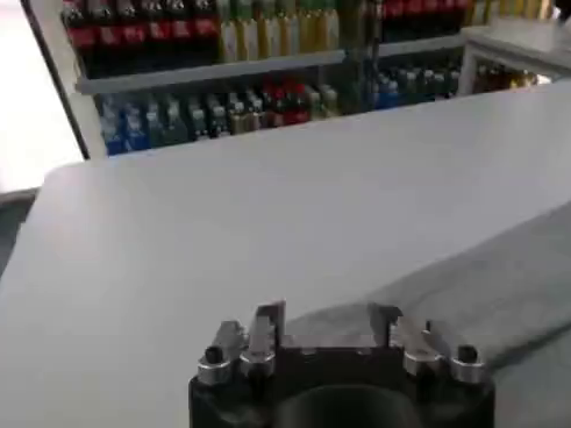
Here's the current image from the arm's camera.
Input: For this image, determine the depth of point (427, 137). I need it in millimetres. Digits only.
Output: 598
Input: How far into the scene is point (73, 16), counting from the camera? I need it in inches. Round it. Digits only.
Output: 44
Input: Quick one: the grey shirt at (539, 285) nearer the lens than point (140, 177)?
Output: yes
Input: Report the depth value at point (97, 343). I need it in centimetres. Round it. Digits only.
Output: 32
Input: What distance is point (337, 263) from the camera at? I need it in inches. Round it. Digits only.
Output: 15
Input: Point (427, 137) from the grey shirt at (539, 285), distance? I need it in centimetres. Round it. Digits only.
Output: 33
